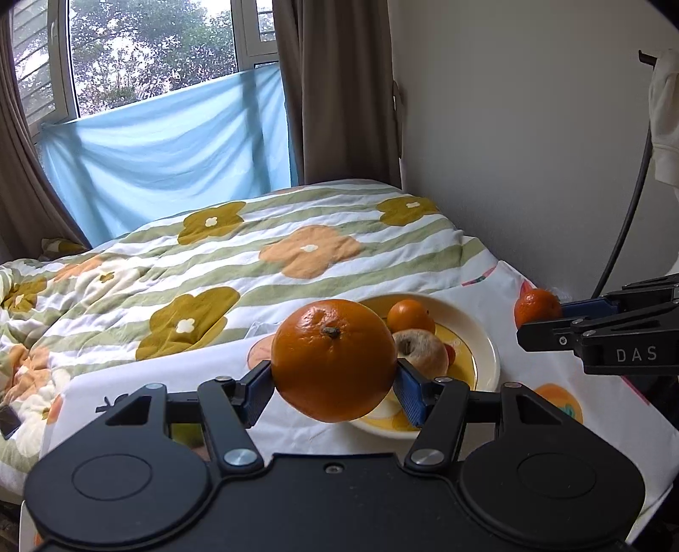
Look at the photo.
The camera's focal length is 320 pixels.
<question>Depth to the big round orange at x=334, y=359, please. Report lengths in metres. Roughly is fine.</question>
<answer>~0.12 m.</answer>
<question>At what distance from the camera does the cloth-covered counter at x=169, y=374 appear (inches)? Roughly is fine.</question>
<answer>~14 in.</answer>
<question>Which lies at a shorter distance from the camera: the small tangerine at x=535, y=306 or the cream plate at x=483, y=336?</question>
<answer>The small tangerine.</answer>
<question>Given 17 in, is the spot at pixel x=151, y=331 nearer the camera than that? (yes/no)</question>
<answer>No.</answer>
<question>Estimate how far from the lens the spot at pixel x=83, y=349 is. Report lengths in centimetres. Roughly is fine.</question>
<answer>~67 cm.</answer>
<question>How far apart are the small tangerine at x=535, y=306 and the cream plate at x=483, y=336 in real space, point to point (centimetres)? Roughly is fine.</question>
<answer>~17 cm.</answer>
